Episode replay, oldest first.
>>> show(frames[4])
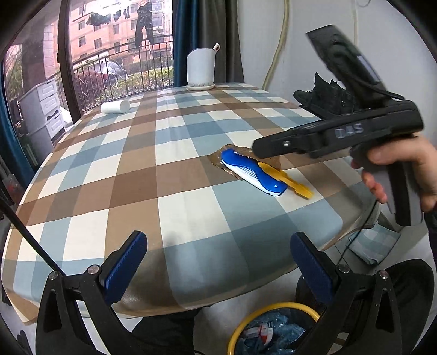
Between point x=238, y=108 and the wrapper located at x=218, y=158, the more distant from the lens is point x=238, y=108.
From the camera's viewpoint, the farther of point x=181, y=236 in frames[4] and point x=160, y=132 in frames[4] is point x=160, y=132 in frames[4].
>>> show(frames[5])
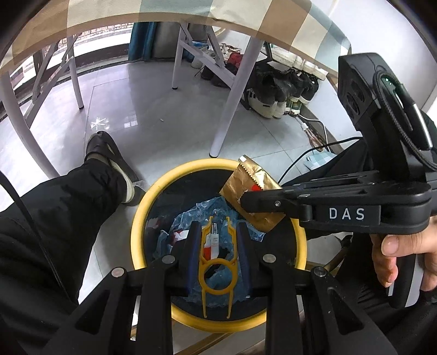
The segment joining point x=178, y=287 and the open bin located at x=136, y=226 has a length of 134 millimeters.
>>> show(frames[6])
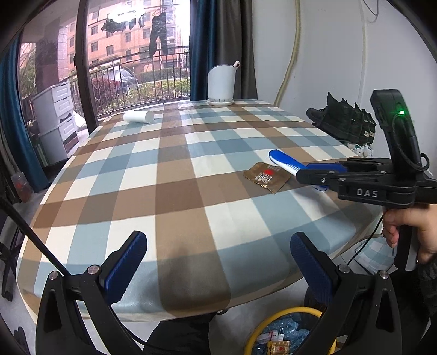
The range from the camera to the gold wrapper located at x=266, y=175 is 259 millimeters.
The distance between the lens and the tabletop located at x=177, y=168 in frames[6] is 277 millimeters.
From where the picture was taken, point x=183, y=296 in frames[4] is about 110 millimeters away.
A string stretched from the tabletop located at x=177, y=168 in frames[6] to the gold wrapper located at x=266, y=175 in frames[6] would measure 146 millimeters.
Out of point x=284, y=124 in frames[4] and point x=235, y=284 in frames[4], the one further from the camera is point x=284, y=124 in frames[4].
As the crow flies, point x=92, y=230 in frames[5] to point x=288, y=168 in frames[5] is 672 millimeters.
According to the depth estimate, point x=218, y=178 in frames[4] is 206 millimeters from the camera.
